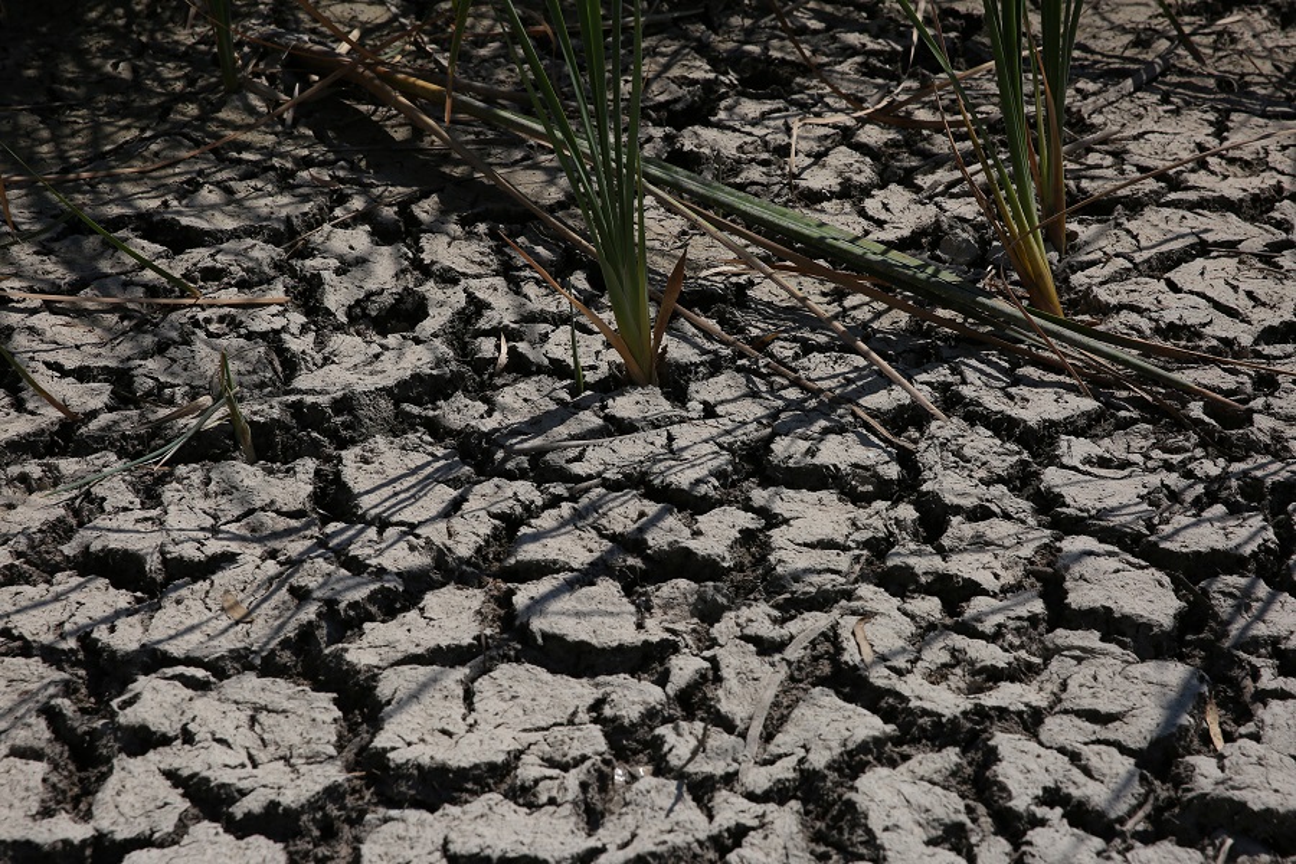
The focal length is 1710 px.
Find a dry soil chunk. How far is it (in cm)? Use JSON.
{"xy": [226, 630], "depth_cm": 95.3}
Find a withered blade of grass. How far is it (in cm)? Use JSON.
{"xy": [789, 226], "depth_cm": 118.0}
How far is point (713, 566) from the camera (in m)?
1.00
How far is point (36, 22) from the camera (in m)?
1.45
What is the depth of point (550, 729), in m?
0.91
